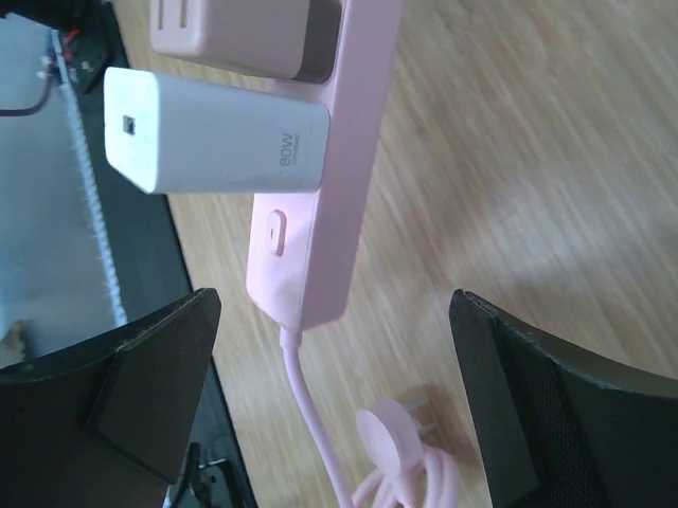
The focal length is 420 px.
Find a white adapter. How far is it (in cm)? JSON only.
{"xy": [182, 137], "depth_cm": 11.0}
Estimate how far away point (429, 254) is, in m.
0.229
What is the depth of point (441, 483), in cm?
20.2
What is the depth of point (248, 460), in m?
0.315
